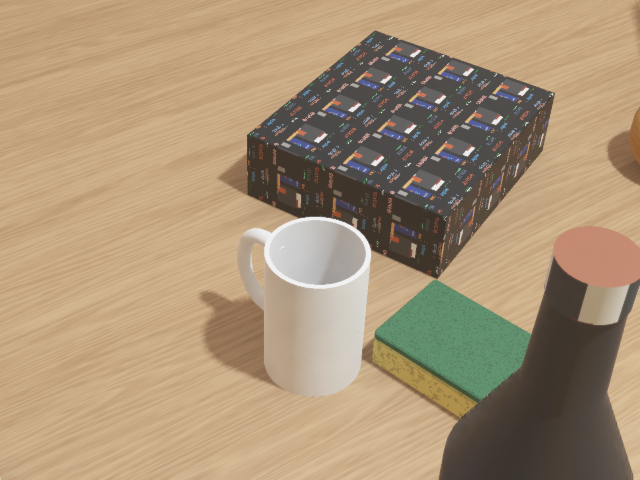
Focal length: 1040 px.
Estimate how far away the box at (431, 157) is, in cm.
83.6
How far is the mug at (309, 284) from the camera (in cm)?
68.7
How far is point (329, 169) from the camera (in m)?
0.77
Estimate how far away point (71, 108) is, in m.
0.92
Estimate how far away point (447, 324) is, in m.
0.69
